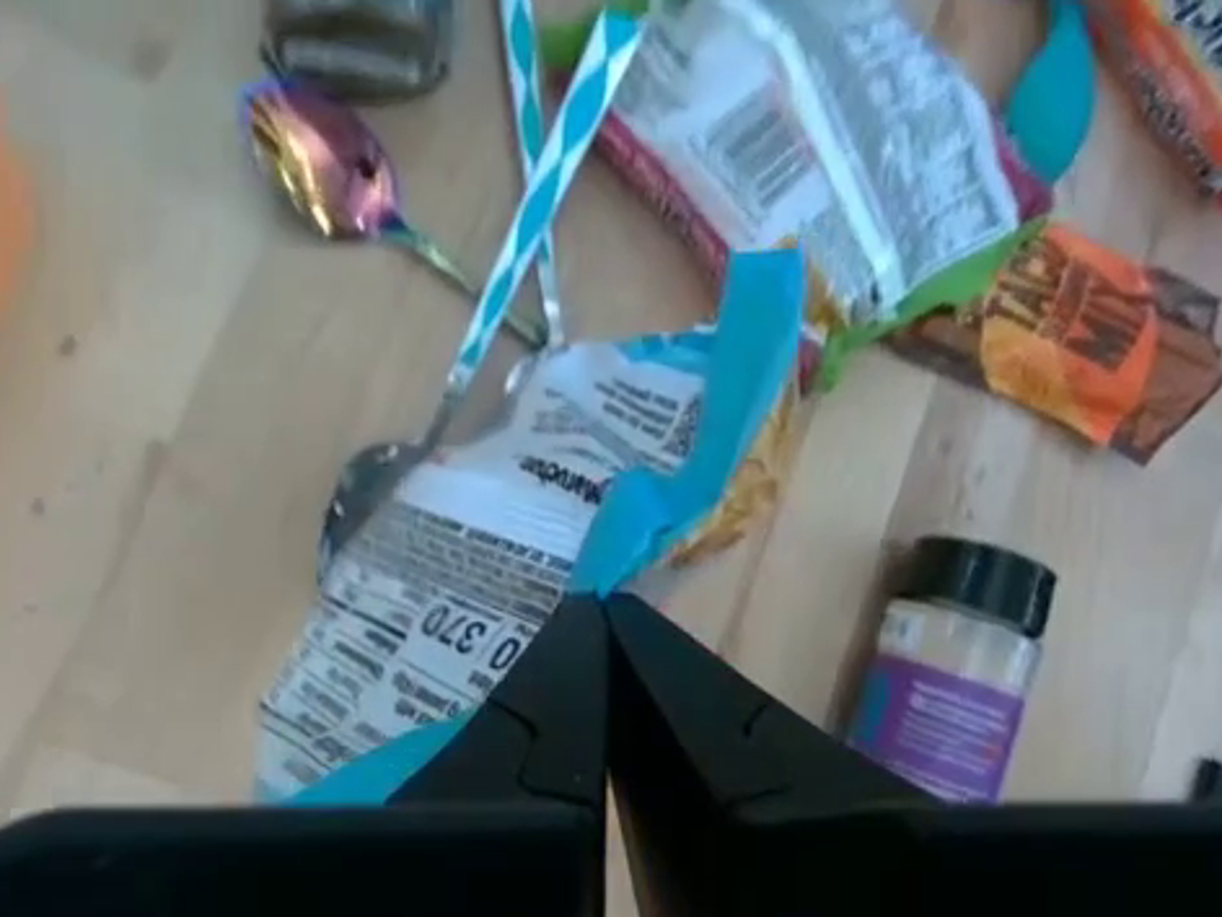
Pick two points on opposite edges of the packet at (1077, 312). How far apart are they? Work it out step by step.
Real size ≈ 6.1 cm
Endpoints: (1033, 410), (1106, 249)
Apparent size = √((1106 − 1033)² + (410 − 249)²) = 177 px
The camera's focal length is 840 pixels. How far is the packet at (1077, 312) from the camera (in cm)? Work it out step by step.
Depth = focal length × real size ÷ apparent size = 840 × 6.1 ÷ 177 = 28.9 cm
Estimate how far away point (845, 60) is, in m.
0.25
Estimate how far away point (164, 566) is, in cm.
24.6
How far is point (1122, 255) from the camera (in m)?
0.33
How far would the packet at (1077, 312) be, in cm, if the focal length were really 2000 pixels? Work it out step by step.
Depth = focal length × real size ÷ apparent size = 2000 × 6.1 ÷ 177 = 68.9 cm
